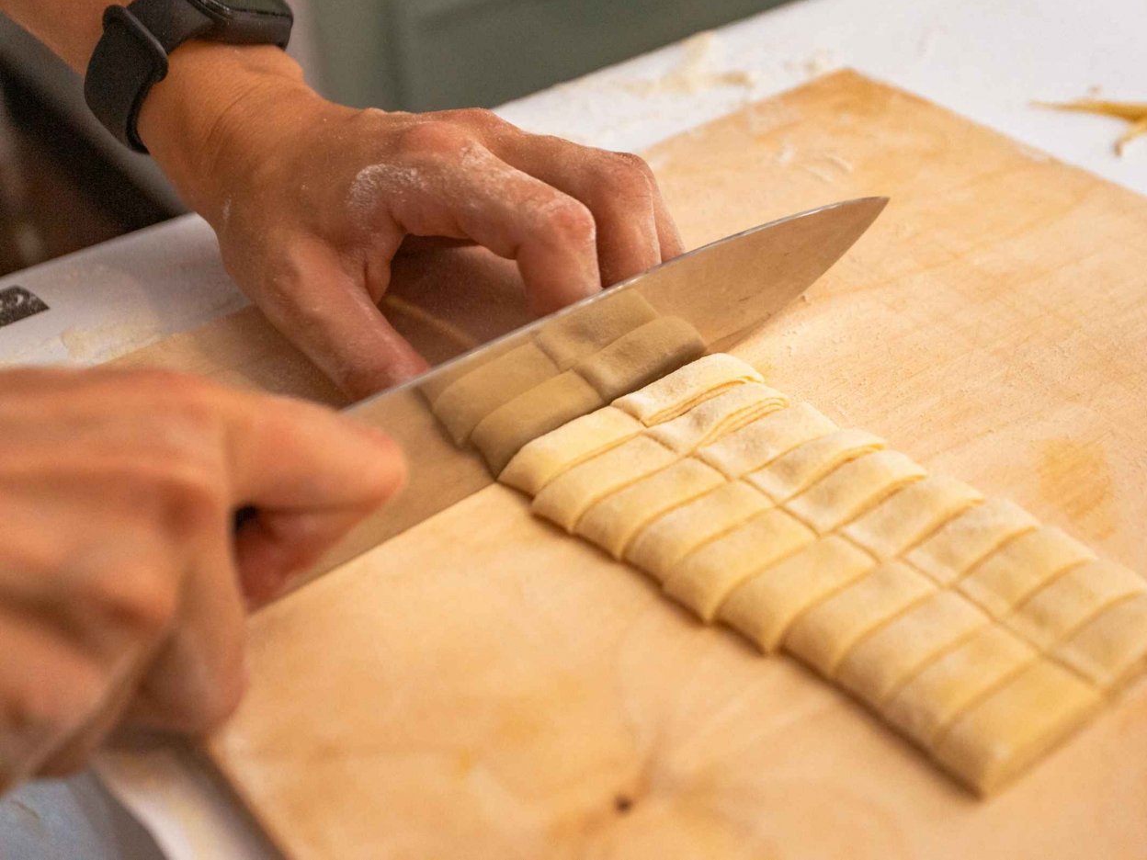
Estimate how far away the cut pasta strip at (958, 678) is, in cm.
53.7
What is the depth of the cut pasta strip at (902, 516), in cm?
58.0
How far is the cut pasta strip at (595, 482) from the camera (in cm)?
59.4
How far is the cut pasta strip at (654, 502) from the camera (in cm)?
58.6
